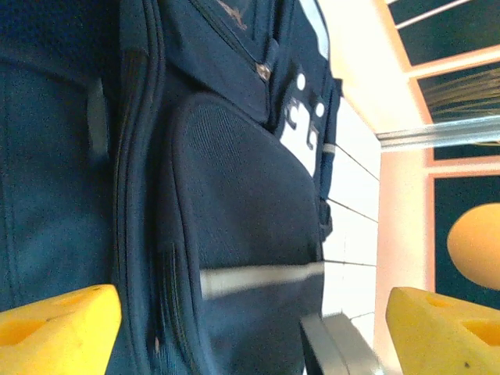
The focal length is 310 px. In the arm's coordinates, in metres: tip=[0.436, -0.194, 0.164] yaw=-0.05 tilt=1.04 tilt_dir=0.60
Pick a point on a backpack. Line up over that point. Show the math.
Backpack: pixel (167, 129)
Going straight down, the gripper lands at: (111, 273)
Gap right in the image: about 0.024 m
Gap up in the image: about 0.072 m
Image right, in the arm's axes = (cos(yaw), sin(yaw)) = (cos(-0.05), sin(-0.05)) = (0.999, -0.050)
Image up, in the arm's axes = (-sin(yaw), cos(yaw)) = (0.050, 0.999)
Move = gap right * image right + gap up * image up = 0.024 * (0.999, -0.050) + 0.072 * (0.050, 0.999) = (0.028, 0.071) m
New position = tip + move = (0.436, -0.194) + (0.028, 0.071) = (0.464, -0.123) m
Length of the move = sqrt(0.028^2 + 0.071^2) = 0.076 m
Already lined up (within 0.02 m)? 0.076 >= 0.02, so no
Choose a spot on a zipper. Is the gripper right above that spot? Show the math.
Zipper: pixel (262, 69)
Going straight down, the gripper lands at: (111, 273)
Gap right in the image: about 0.127 m
Gap up in the image: about 0.149 m
Image right, in the arm's axes = (cos(yaw), sin(yaw)) = (cos(-0.05), sin(-0.05)) = (0.999, -0.050)
Image up, in the arm's axes = (-sin(yaw), cos(yaw)) = (0.050, 0.999)
Move = gap right * image right + gap up * image up = 0.127 * (0.999, -0.050) + 0.149 * (0.050, 0.999) = (0.134, 0.143) m
New position = tip + move = (0.436, -0.194) + (0.134, 0.143) = (0.570, -0.051) m
Length of the move = sqrt(0.134^2 + 0.143^2) = 0.196 m
Lined up (within 0.02 m)? 0.196 >= 0.02, so no
